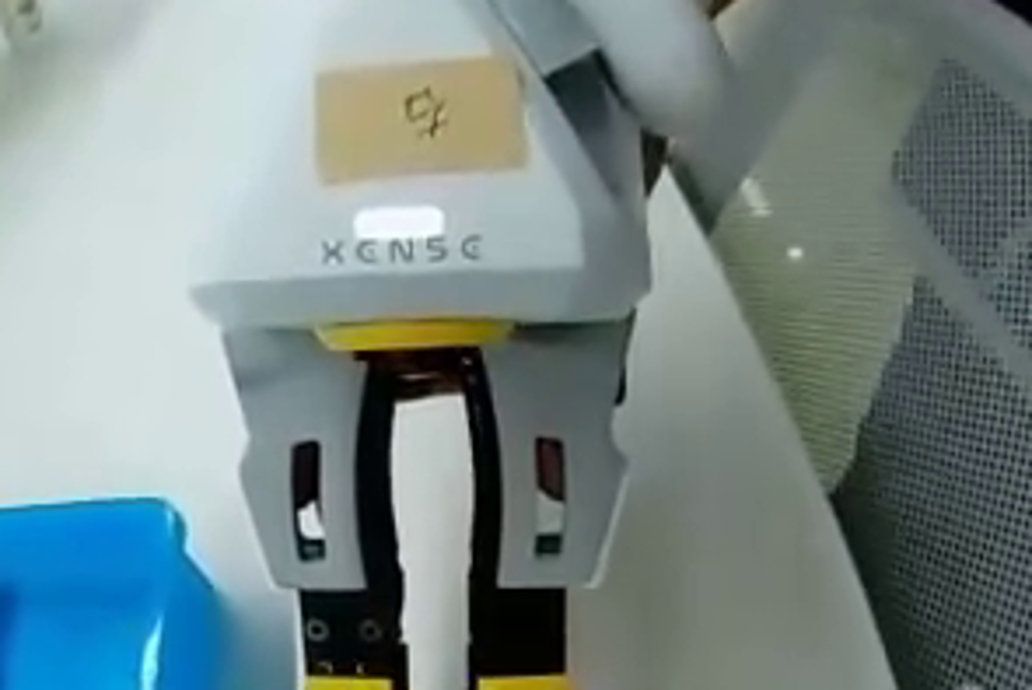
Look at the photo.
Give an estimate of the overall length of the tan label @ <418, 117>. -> 0.9 inches
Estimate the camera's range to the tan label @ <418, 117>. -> 3.2 inches
